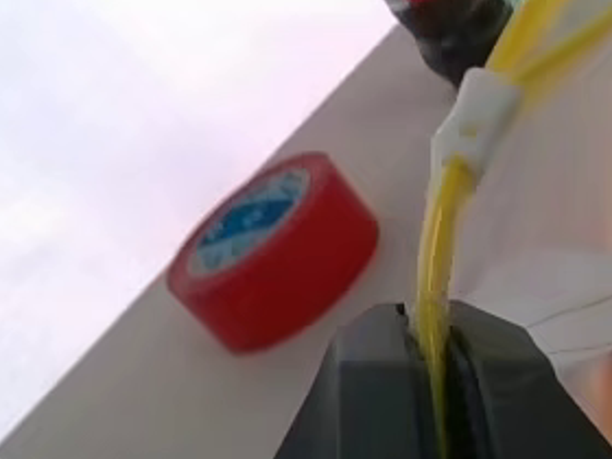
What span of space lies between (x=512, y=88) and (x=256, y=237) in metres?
0.377

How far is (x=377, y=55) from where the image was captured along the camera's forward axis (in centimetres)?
70.6

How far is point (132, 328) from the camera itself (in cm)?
60.4

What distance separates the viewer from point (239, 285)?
0.452 m

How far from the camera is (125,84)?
0.831 m

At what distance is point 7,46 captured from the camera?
0.775 meters

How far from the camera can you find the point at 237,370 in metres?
0.470

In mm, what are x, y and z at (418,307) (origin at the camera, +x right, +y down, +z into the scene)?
(12, 8, 88)

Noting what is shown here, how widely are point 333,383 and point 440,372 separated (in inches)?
0.48

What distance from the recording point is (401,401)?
73mm

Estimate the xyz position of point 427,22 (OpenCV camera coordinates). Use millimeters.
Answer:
(73, -124, 522)

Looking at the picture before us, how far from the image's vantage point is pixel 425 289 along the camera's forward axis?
89 millimetres

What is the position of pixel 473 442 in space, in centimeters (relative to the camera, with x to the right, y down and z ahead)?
(1.4, 1.8, 7.0)

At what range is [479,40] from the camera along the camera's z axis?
527 mm

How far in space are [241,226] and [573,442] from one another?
42.8cm
